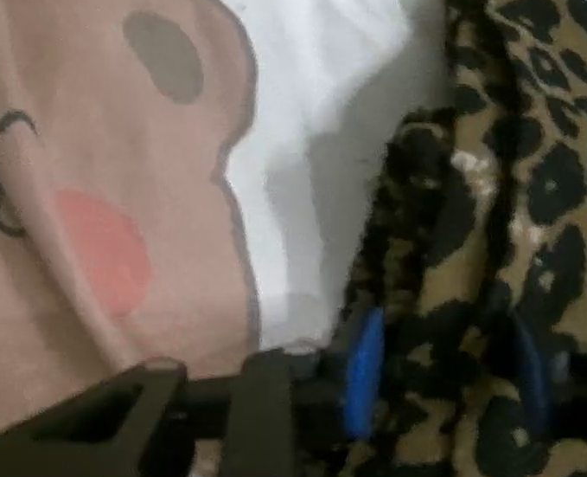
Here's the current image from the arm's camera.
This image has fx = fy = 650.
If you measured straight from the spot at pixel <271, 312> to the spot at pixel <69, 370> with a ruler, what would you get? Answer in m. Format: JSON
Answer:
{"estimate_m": 0.06}
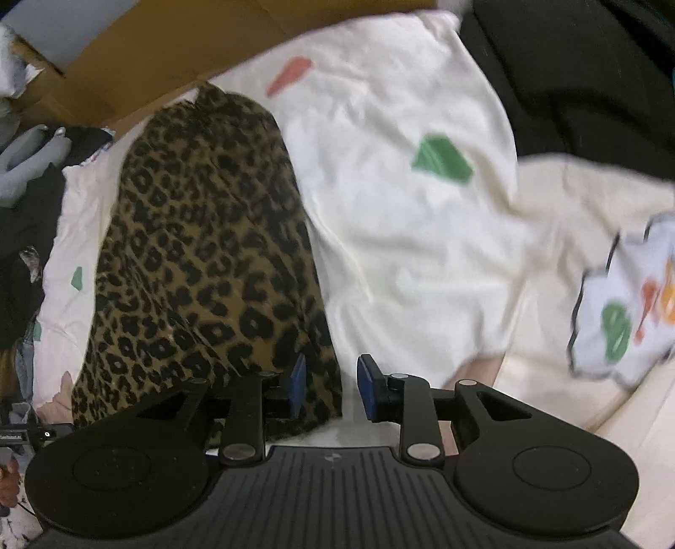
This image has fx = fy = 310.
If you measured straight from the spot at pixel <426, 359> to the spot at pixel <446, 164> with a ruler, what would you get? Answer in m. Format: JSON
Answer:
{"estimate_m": 0.14}
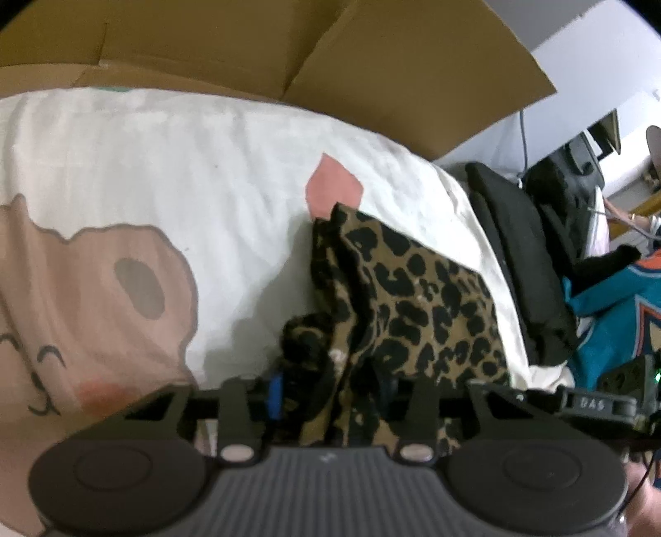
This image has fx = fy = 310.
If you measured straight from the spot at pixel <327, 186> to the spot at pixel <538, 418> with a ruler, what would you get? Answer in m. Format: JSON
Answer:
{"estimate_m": 0.22}
